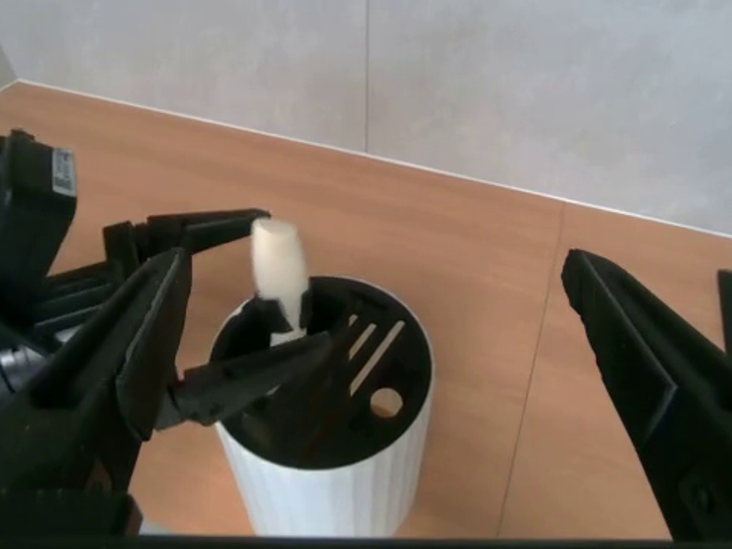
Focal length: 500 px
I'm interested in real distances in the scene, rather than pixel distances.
1. what is distance between the point at column 491, row 128 and the point at column 651, row 276
28.0 centimetres
2. Checking: how far is the point at column 677, row 116 from the point at column 613, row 493?
41.8 centimetres
3. Estimate how far from the lens the point at column 517, row 403 is.
52.2 centimetres
4. From where this photo was taken, how far away is the point at column 651, row 276?
64.4 centimetres
